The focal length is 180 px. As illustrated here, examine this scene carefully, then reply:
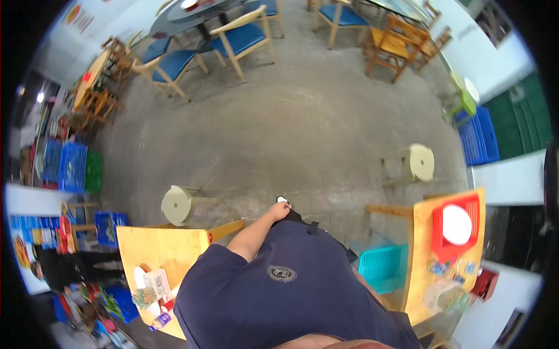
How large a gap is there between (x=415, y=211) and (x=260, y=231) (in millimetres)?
717

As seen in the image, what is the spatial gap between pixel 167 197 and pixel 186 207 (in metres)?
0.169

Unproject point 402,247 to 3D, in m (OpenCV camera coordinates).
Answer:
(0.784, 0.427, 0.930)

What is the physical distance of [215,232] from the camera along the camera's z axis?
984 millimetres

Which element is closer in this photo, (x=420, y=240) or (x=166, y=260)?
(x=420, y=240)

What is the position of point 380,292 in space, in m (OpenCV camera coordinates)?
(0.694, 0.778, 0.964)

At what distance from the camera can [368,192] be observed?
1.432 m

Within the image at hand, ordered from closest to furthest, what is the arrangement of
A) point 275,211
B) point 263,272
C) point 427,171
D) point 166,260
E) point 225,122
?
point 263,272 → point 275,211 → point 166,260 → point 427,171 → point 225,122

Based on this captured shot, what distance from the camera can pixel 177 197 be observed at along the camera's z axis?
1.071 metres

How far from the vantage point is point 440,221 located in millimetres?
574

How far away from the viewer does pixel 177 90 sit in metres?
1.483

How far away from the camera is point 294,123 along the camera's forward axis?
151.4 centimetres

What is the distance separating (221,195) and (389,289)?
1.574 m

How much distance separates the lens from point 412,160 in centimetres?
99.9

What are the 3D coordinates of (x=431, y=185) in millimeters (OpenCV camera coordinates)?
(1475, 26, 1329)

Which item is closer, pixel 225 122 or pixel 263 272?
pixel 263 272

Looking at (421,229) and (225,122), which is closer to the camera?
(421,229)

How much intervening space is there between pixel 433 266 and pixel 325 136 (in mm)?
1281

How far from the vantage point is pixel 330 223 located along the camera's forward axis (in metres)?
1.449

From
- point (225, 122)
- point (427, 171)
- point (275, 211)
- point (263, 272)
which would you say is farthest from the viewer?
point (225, 122)

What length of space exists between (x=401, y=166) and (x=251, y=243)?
1601mm

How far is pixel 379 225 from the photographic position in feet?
4.574

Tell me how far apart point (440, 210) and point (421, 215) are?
0.103 m
